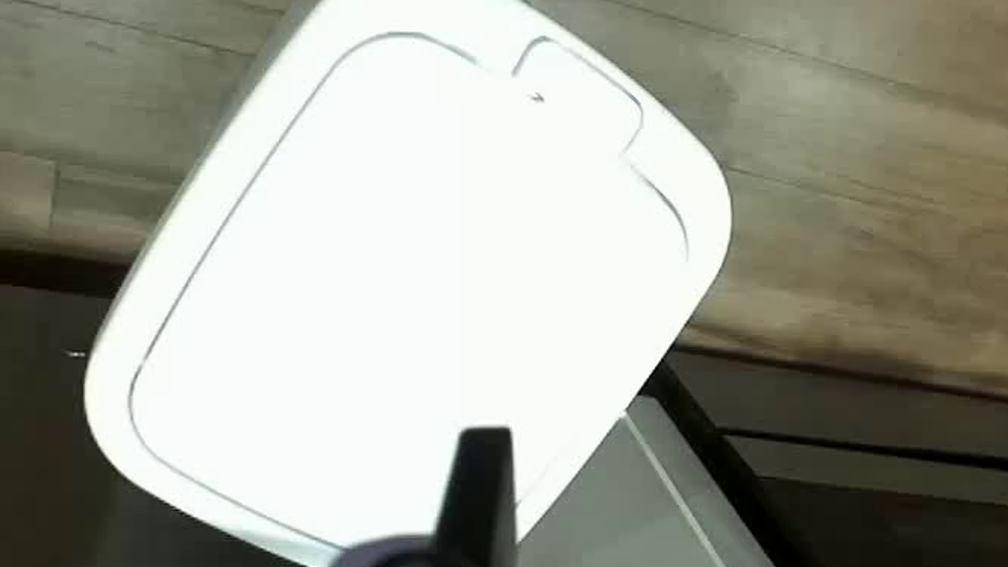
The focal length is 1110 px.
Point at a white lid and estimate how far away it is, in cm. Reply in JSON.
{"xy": [428, 266], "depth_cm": 69.0}
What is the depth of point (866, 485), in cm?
119.5
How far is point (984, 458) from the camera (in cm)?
137.0
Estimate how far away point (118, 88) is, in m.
1.147
